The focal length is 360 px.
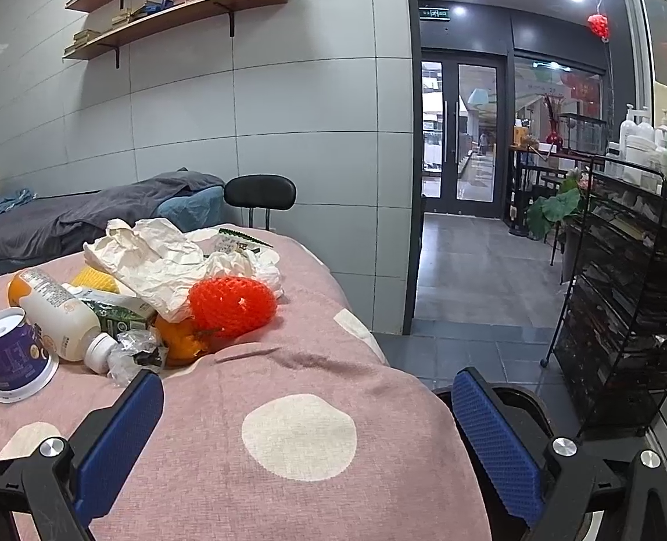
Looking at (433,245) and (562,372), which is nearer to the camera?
(562,372)

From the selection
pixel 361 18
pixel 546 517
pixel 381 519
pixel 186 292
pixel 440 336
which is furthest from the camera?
pixel 440 336

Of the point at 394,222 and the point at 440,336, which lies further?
the point at 440,336

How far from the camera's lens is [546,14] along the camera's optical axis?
2992mm

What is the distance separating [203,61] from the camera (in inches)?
51.23

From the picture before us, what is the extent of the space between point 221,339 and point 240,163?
126.2 centimetres

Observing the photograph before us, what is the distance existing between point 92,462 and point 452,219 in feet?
14.600

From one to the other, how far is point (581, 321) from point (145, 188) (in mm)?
1575

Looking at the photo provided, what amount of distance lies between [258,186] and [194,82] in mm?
606

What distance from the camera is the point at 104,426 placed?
7.1 centimetres

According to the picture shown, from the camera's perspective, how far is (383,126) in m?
1.281

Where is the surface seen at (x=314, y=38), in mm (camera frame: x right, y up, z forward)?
(-60, 916, 1192)

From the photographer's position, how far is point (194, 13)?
1.140m

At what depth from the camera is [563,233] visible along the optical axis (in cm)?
202.0

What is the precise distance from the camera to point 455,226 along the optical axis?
12.745 feet

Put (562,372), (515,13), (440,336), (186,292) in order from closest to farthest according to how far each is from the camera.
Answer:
1. (186,292)
2. (562,372)
3. (440,336)
4. (515,13)

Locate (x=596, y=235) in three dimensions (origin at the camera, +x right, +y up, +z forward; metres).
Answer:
(0.933, 0.123, 1.005)

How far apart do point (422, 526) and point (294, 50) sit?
4.884ft

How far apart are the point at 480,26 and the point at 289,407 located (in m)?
4.745

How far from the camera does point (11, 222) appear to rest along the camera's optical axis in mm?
1182

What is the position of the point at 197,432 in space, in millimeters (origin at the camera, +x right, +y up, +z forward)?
(-82, -100, 192)

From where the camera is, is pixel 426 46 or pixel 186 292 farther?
pixel 426 46

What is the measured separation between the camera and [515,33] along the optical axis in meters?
3.260
